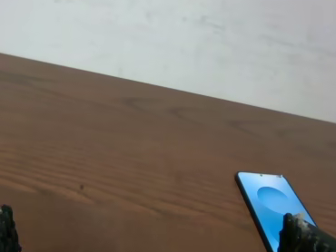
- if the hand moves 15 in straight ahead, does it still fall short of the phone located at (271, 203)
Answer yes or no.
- no
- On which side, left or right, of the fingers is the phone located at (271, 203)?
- right
